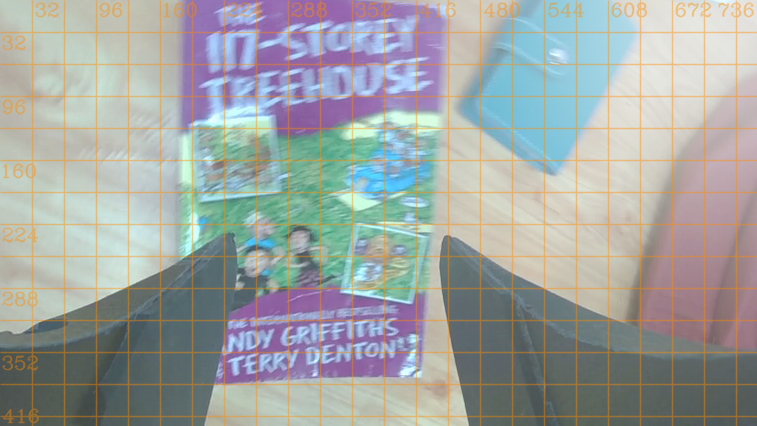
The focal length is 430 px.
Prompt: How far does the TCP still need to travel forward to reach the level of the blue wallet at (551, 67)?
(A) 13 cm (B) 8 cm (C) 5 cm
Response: (A) 13 cm

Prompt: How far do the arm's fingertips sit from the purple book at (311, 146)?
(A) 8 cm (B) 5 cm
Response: (A) 8 cm

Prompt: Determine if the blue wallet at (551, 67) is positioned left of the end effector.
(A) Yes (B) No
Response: (B) No

